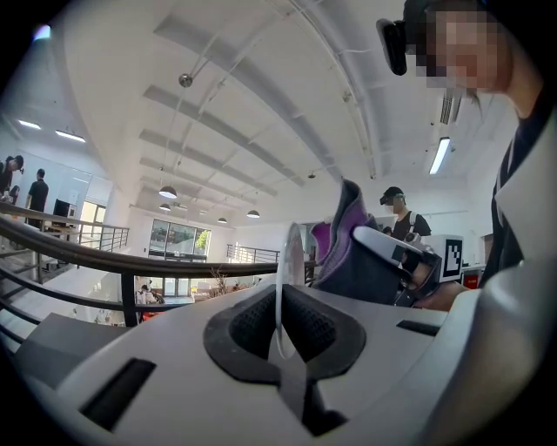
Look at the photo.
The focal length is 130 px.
Work out how far the cloth at column 346, row 252 is from point column 184, row 149. I need it in m. Reply in plain English. It comes to 4.97 m.
What depth does the camera see the cloth at column 346, row 252 at? I need it in m. Reply in plain English. About 0.17 m.
Could you work out the distance between point column 243, row 225 and point column 309, row 145? I need it in m. Reply in plain English. The distance is about 5.55 m.
